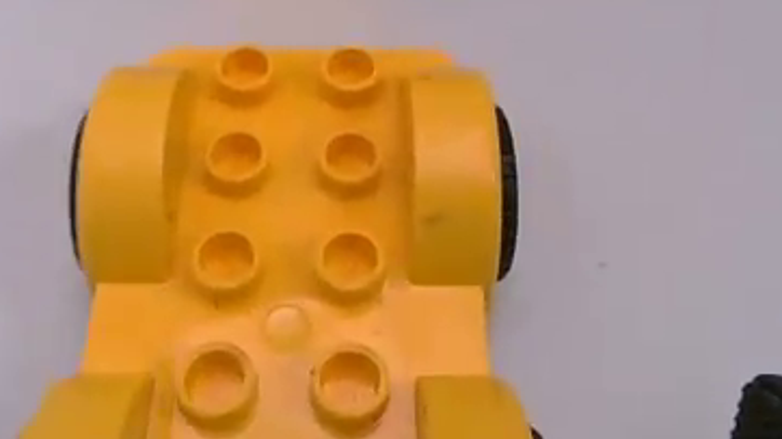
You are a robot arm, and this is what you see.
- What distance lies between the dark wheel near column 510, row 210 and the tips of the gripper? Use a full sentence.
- Measured from the fingertips, the dark wheel near column 510, row 210 is 1.6 in away.
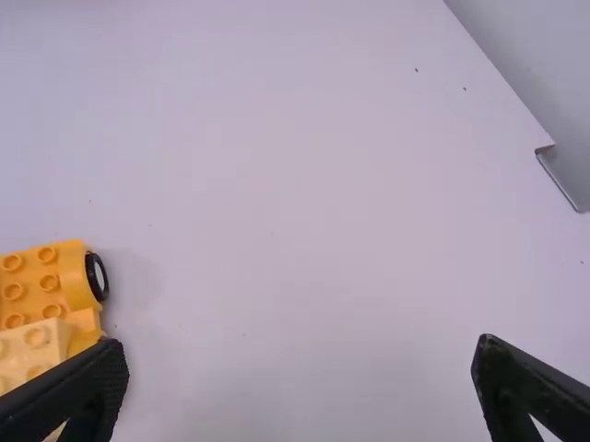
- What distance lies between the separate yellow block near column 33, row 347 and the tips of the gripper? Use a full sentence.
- Measured from the fingertips, the separate yellow block near column 33, row 347 is 5.0 in away.
